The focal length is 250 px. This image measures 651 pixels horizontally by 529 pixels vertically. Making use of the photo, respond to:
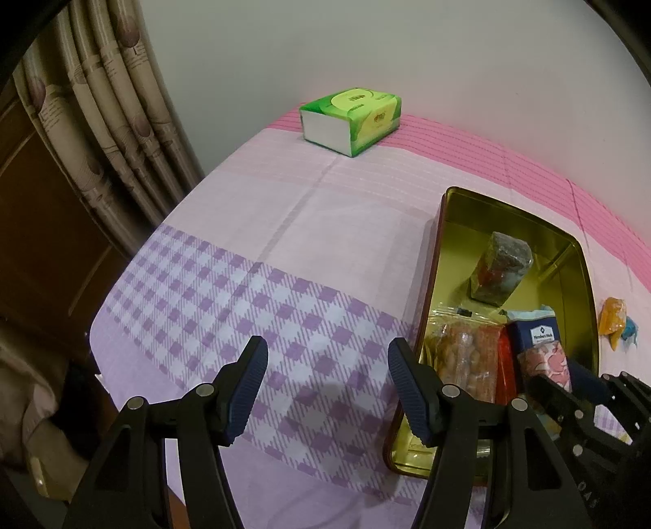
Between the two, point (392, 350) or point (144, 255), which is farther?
point (144, 255)

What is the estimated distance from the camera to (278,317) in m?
0.205

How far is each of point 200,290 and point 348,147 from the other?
0.838 feet

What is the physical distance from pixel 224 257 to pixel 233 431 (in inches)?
8.07

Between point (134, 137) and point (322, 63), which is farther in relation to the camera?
point (134, 137)

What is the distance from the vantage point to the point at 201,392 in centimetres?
7.1

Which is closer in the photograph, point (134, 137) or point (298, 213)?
point (298, 213)

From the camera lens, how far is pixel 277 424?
160 millimetres

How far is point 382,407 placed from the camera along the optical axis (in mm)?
161

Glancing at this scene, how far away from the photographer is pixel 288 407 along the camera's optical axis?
16.6cm

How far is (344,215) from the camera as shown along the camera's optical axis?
25.9cm

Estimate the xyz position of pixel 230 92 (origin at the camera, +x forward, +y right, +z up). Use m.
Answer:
(0.498, -0.250, 0.485)

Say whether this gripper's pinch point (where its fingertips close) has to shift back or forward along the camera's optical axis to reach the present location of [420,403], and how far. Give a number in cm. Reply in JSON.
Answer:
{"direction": "back", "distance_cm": 5.9}

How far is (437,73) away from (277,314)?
45.5cm

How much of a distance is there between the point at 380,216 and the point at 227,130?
0.639 m

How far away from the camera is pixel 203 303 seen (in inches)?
8.58

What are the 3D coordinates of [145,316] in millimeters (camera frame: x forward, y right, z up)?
(215, -191, -43)

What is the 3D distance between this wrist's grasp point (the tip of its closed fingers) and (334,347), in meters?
0.061

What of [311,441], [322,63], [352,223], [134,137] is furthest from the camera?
[134,137]

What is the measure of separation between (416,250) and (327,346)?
0.123m

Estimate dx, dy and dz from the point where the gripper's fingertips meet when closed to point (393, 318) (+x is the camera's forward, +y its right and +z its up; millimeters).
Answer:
(66, 55, 0)

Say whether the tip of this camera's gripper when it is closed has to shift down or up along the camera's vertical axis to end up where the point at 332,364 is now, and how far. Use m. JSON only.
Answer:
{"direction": "down", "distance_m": 0.032}

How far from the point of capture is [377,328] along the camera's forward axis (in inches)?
7.62

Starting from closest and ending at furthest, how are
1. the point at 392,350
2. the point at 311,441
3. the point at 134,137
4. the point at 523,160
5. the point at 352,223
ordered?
1. the point at 392,350
2. the point at 311,441
3. the point at 352,223
4. the point at 523,160
5. the point at 134,137

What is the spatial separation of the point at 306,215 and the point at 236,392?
0.708 feet

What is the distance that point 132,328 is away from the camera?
0.208 m

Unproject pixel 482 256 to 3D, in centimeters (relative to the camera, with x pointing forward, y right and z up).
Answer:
(18.2, 13.2, 1.7)
